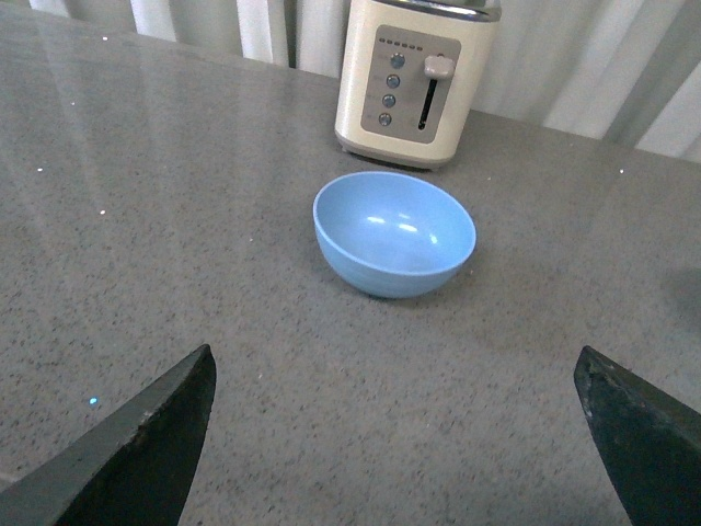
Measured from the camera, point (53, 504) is 2 inches away.
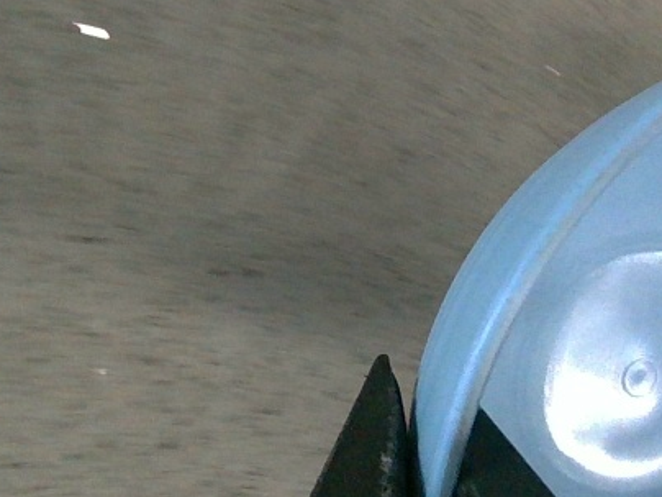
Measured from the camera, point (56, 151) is 10 inches away.
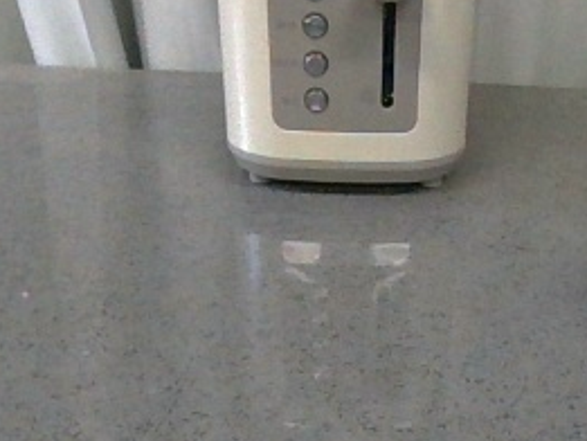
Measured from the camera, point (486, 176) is 24 inches away.
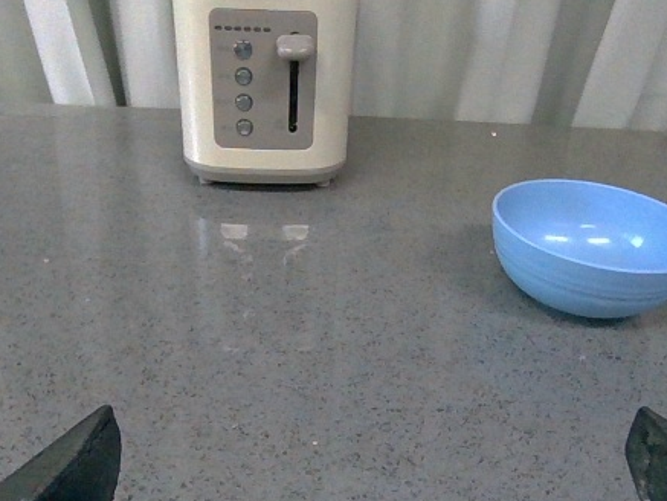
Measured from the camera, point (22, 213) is 21 inches away.
